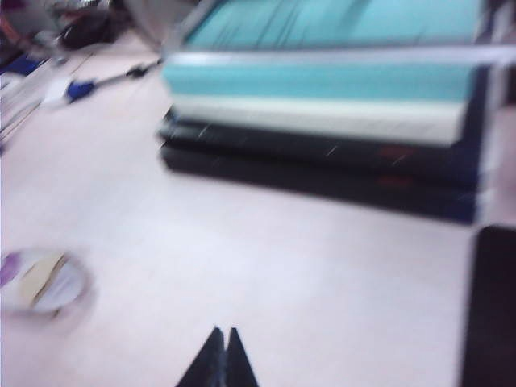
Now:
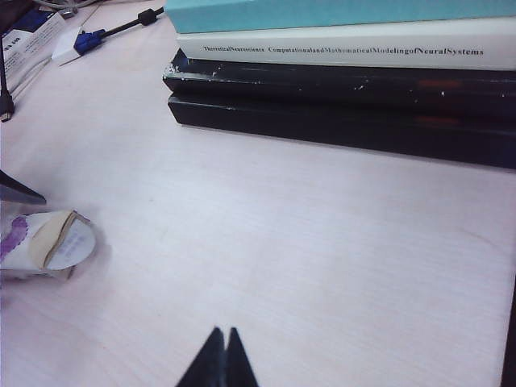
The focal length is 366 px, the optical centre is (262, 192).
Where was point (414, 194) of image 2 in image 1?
[377, 242]
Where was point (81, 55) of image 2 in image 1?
[70, 102]
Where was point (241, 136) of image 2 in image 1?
[225, 185]
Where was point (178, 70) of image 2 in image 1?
[170, 125]
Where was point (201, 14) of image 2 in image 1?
[196, 80]
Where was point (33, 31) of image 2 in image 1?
[25, 76]
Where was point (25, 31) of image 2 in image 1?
[16, 75]
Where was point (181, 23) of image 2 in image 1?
[176, 87]
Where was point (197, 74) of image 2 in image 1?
[188, 130]
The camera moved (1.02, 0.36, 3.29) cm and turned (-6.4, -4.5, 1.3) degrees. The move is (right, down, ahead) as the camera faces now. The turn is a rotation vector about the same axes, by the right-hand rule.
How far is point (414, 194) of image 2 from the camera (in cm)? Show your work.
Match in image 1: (377, 242)
Lens distortion: small
Corrected for the turn = (377, 242) rotated by (6.4, 4.5, -1.3) degrees = (409, 199)
Disparity in x = 409 − 414 = -5 px, too small to triangulate
Depth ≈ 23.8 cm
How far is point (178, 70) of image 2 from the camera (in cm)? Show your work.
Match in image 1: (170, 125)
Lens distortion: small
Corrected for the turn = (170, 125) rotated by (6.4, 4.5, -1.3) degrees = (196, 85)
Disparity in x = 196 − 178 = 18 px
Pixels from centre = 196 − 262 = -66 px
Depth = (focal length × move right − pixels from centre × move ahead) ÷ disparity = (366 × 1.02 − (-66) × 3.29) ÷ 18 = (373.32 − (-217.14)) ÷ 18 = 590.46 ÷ 18 = 32.8 cm
